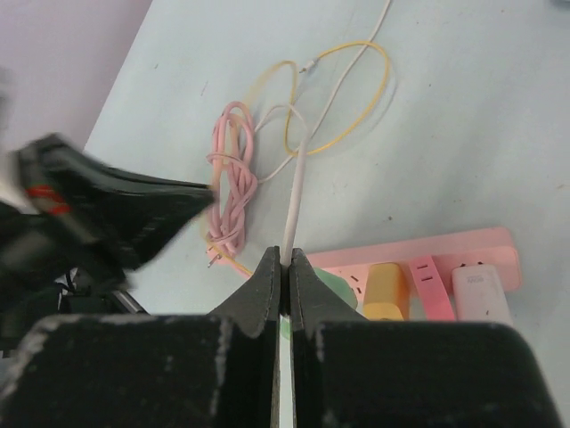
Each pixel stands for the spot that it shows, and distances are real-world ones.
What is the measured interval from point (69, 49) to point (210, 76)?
0.295 meters

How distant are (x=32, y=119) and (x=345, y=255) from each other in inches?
24.04

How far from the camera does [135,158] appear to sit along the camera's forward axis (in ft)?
1.838

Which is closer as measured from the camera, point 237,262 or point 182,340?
point 182,340

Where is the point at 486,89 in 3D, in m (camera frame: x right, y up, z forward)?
(0.183, 0.111, 0.312)

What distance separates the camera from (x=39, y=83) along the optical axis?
590mm

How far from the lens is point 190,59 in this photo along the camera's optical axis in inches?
21.34

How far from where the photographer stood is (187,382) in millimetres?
31

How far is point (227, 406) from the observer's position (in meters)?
0.039

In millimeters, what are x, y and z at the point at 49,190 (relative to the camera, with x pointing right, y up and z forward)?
(-131, 12, 191)

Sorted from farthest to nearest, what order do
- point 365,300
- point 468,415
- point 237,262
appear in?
point 237,262
point 365,300
point 468,415

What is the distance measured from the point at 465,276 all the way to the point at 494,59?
208 millimetres

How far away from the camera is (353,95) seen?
0.381 m

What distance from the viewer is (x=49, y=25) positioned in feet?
1.872

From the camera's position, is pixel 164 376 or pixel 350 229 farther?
pixel 350 229

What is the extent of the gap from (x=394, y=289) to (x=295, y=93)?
10.68 inches

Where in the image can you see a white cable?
[295,187]

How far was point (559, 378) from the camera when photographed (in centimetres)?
24.3
